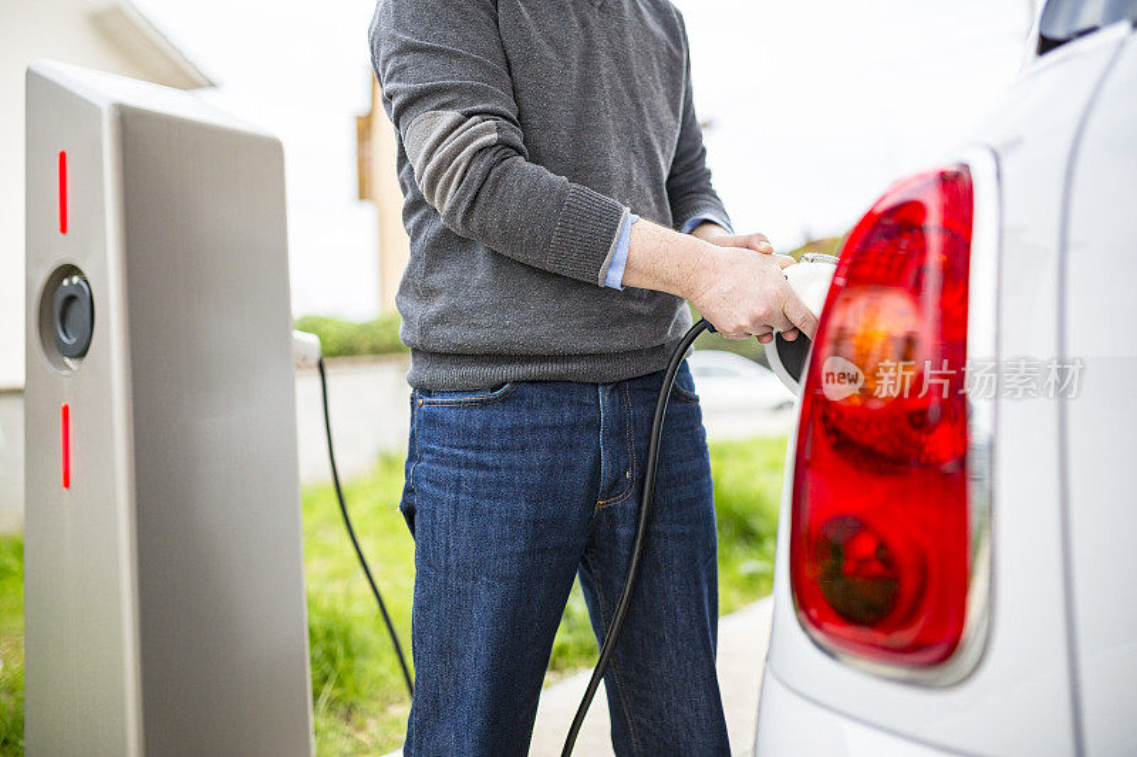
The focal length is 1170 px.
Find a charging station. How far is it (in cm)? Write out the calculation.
Position in the image: (161, 426)
Edges: (138, 85), (178, 750)
Size in pixels = sqrt((178 - 138)^2 + (750 - 85)^2) = 666 px
Physical size ≈ 86.1 cm
Distance = focal length * physical size / size in pixels = 1170 * 86.1 / 666 = 151.3 cm
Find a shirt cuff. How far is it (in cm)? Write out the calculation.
Position in the image: (620, 254)
Edges: (611, 287), (631, 213)
Size in pixels = sqrt((631 - 611)^2 + (287 - 213)^2) = 77 px
Physical size ≈ 8.8 cm
Distance = focal length * physical size / size in pixels = 1170 * 8.8 / 77 = 133.7 cm
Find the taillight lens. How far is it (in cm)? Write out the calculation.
Position in the image: (888, 433)
Edges: (871, 659), (910, 178)
Size in pixels = sqrt((910 - 871)^2 + (659 - 178)^2) = 483 px
Physical size ≈ 43.4 cm
Distance = focal length * physical size / size in pixels = 1170 * 43.4 / 483 = 105.1 cm
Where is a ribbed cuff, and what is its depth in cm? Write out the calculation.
Position in the image: (584, 235)
Edges: (569, 276), (599, 193)
Size in pixels = sqrt((599 - 569)^2 + (276 - 193)^2) = 88 px
Physical size ≈ 9.9 cm
Distance = focal length * physical size / size in pixels = 1170 * 9.9 / 88 = 131.6 cm
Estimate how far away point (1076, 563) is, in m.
0.973
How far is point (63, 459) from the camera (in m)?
1.493
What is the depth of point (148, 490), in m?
1.453
